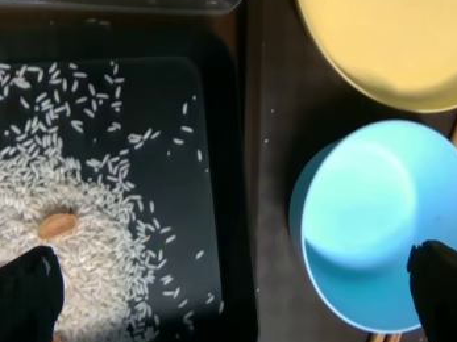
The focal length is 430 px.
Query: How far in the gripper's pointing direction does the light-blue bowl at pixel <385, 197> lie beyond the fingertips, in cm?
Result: 16.5 centimeters
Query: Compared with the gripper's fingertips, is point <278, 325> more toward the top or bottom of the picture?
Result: Bottom
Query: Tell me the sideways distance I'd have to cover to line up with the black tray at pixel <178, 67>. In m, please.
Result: Left 0.032 meters
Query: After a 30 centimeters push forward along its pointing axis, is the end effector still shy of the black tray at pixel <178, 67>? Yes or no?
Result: No
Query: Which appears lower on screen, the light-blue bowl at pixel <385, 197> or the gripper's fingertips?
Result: The gripper's fingertips
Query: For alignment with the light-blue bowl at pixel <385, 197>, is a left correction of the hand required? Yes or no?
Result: No
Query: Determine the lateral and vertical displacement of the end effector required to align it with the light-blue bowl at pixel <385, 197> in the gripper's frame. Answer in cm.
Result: Right 10.4 centimeters; down 10.6 centimeters
